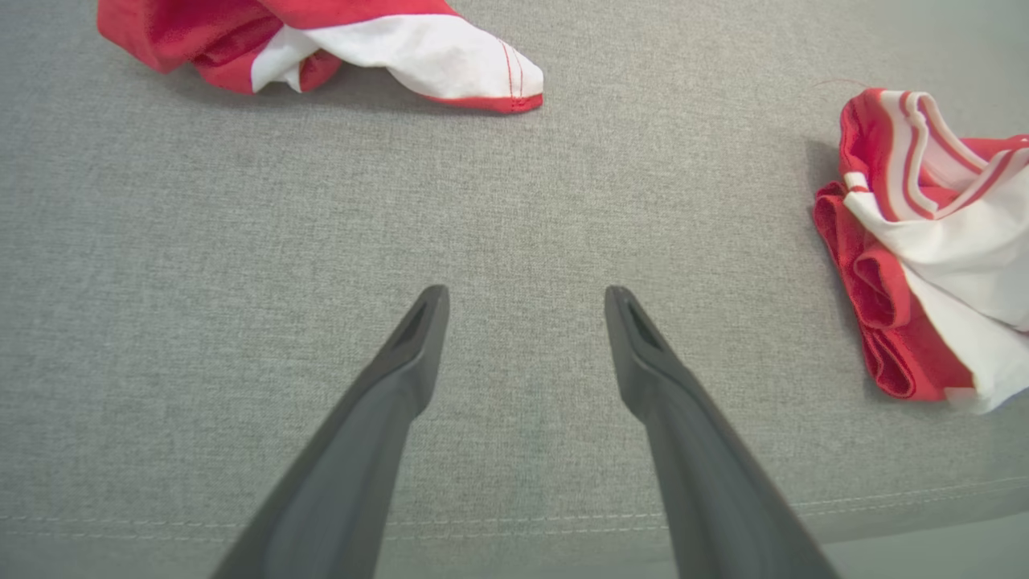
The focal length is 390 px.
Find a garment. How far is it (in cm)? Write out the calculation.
Pixel: (255, 43)
Edge pixels: (98, 28), (529, 60)
Size in pixels = √((529 - 98)² + (60 - 28)²) = 432 px
Actual size ≈ 19.5 cm
Distance = focal length · actual size / size in pixels = 390 · 19.5 / 432 = 17.6 cm
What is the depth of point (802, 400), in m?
0.185
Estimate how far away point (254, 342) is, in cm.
15.4
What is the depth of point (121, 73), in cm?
18.3
